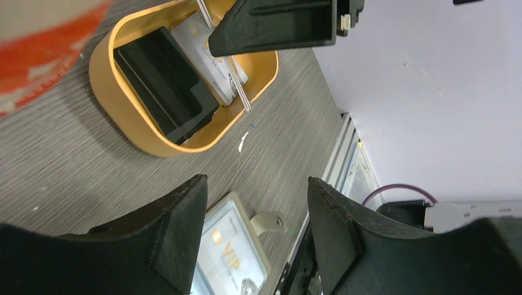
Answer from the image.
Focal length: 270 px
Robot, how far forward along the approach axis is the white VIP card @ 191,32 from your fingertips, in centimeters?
16.0 centimeters
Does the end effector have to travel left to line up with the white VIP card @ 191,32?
Yes
